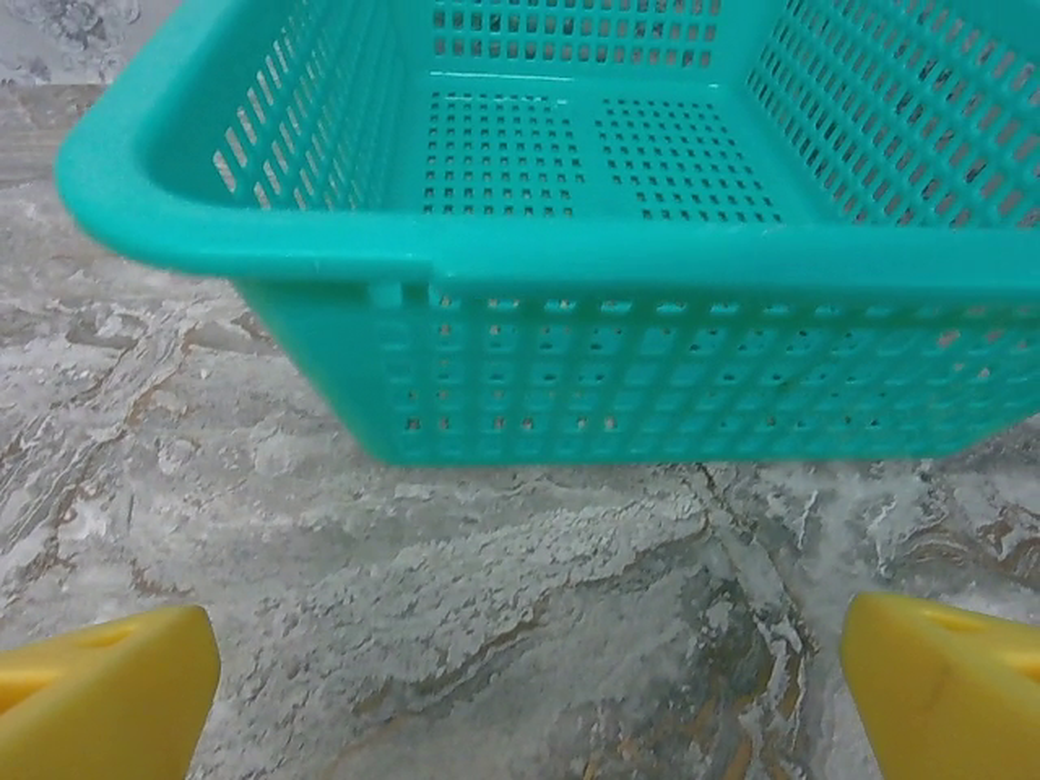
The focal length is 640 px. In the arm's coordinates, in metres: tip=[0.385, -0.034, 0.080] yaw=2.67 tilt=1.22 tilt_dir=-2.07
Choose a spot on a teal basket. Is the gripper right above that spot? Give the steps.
Teal basket: at (540, 231)
Spot straight below the gripper: (511, 757)
Error right in the image ≈ 0.001 m
Error up in the image ≈ 0.042 m
Image right, in the arm's axes = (cos(yaw), sin(yaw)) = (cos(2.67), sin(2.67)) = (-0.891, 0.454)
Image up, in the arm's axes = (-sin(yaw), cos(yaw)) = (-0.454, -0.891)
Move = error right × image right + error up × image up = 0.001 × (-0.891, 0.454) + 0.042 × (-0.454, -0.891) = (-0.020, -0.037) m
Target = tip + move = (0.385, -0.034) + (-0.020, -0.037) = (0.365, -0.071) m
Length of the move = √((-0.020)² + (-0.037)²) = 0.042 m
Lined up (within 0.02 m)? 0.042 ≥ 0.02, so no
